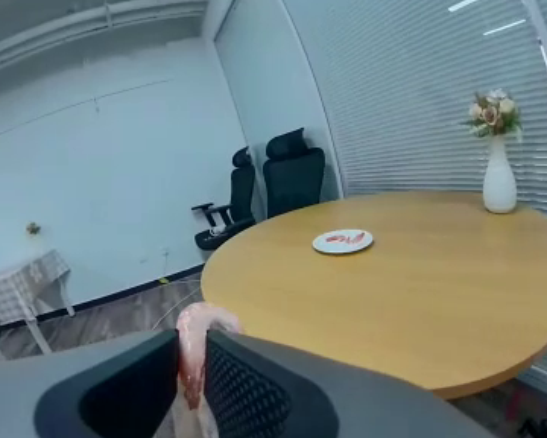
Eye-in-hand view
Prompt: Determine whether the plate at pixel <342, 242> or the pink shrimp at pixel <193, 352> is closer to the camera.
Response: pink shrimp

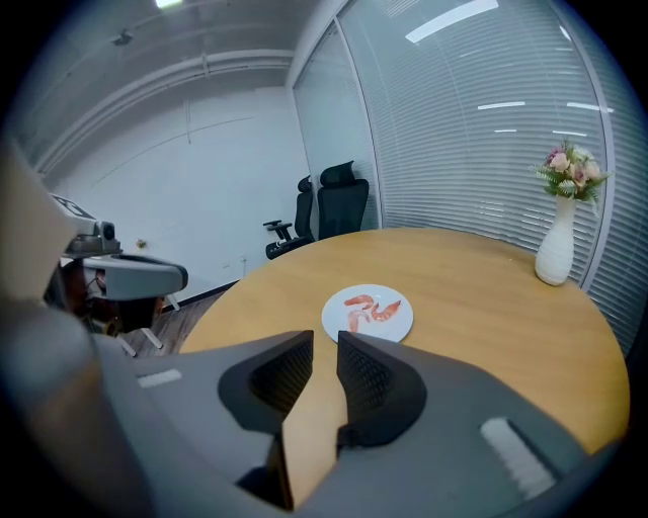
Prompt: Determine whether the spot at <256, 238> or the plate at pixel <368, 314> is closer to the camera.
Response: plate at pixel <368, 314>

